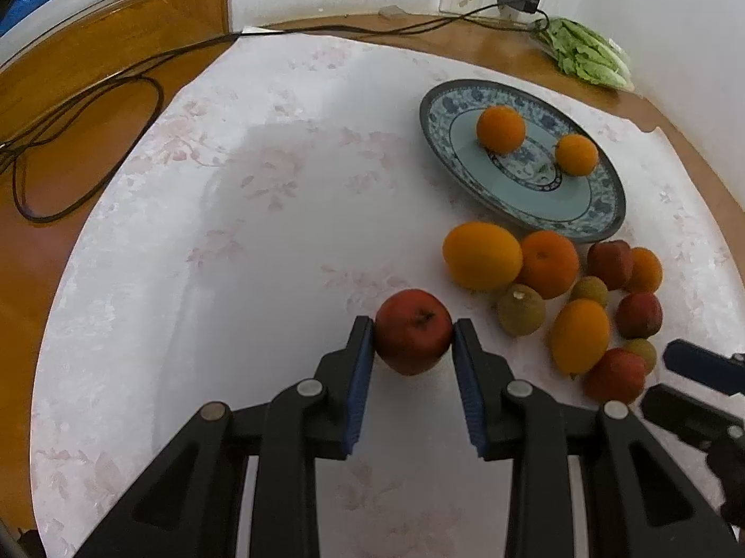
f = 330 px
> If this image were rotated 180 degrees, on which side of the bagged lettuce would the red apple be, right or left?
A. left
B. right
B
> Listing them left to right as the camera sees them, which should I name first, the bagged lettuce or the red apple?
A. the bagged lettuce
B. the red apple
B
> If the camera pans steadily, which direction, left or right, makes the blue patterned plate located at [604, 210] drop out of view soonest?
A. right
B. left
B
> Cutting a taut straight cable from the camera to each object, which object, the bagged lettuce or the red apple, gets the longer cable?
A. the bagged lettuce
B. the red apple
A
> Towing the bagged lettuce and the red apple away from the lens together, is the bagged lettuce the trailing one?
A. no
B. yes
A
